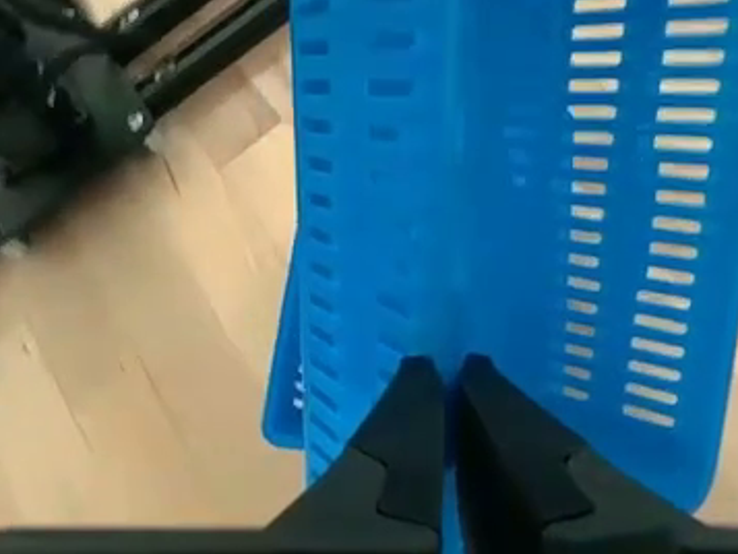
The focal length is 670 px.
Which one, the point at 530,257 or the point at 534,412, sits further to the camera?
the point at 530,257

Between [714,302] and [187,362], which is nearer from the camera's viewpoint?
[714,302]

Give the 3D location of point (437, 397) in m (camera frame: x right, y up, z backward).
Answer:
(0.009, -0.016, -0.088)

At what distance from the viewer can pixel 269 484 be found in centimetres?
32.9

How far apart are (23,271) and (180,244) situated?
0.361 feet

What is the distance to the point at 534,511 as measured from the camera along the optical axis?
6.0cm

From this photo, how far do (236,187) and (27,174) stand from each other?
11.7 cm

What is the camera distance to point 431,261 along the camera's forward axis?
10.5cm

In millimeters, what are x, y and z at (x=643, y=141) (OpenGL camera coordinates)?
(74, 36, -177)

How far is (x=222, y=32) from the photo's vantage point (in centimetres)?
39.8

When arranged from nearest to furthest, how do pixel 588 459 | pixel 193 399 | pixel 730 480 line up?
1. pixel 588 459
2. pixel 730 480
3. pixel 193 399

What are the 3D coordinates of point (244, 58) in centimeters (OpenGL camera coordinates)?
(-7.8, 13.7, -42.2)

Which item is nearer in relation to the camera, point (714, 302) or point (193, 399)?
point (714, 302)

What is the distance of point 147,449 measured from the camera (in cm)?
35.6

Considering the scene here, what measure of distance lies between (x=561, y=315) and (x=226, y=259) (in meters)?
0.230

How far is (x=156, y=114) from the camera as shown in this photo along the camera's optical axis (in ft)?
1.315

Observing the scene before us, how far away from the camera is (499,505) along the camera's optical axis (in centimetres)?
6.9

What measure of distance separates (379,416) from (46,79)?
1.138ft

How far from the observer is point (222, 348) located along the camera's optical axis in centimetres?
36.2

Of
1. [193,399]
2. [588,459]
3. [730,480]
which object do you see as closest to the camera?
[588,459]

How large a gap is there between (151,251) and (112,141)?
0.216 feet

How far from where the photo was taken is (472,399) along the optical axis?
87mm

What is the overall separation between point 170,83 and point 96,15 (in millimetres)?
109
